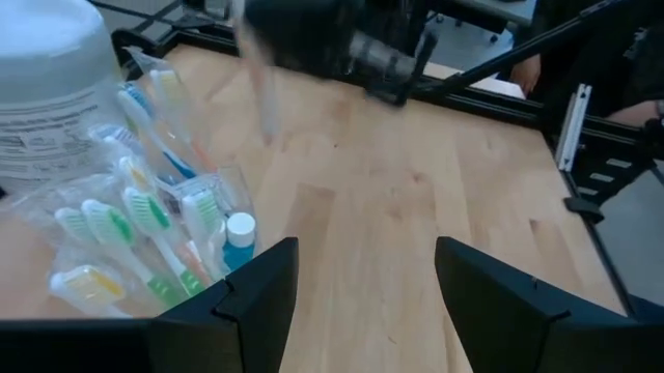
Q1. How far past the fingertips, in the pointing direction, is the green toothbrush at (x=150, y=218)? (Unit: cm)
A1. 6.8cm

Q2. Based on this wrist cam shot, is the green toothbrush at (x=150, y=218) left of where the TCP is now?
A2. Yep

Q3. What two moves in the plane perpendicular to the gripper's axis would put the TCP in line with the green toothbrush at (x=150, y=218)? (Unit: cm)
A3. Left: 11.0cm, down: 2.1cm

